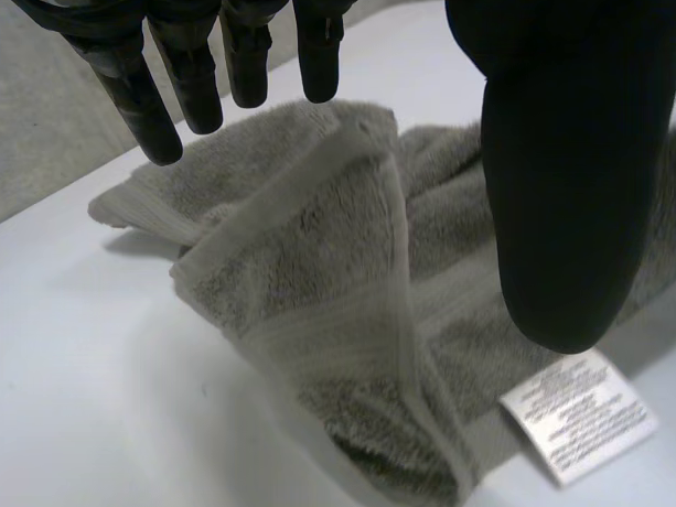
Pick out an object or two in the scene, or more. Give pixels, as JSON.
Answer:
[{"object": "label", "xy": [578, 417]}]

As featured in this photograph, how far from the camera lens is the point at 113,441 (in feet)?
0.80

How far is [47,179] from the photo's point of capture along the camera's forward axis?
60.6 cm

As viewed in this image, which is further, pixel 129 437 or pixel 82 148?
pixel 82 148

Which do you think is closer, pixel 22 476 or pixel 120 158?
pixel 22 476

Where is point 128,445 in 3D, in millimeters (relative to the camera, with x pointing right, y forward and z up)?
(-118, 239, -108)

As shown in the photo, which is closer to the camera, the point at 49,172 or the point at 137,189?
the point at 137,189

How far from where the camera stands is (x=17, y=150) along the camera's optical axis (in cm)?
57.3

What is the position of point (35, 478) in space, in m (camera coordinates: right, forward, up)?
(-0.172, 0.240, -0.128)

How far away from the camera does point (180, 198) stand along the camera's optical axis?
0.39m

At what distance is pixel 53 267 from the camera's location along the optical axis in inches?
16.98

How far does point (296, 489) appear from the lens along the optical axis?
20.2cm

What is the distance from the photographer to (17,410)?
286mm

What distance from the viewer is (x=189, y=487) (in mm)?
213

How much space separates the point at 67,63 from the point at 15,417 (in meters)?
0.50

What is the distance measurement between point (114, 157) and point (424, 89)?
0.47m

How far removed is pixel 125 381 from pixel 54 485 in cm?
6.5

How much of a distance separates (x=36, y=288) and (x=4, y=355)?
87mm
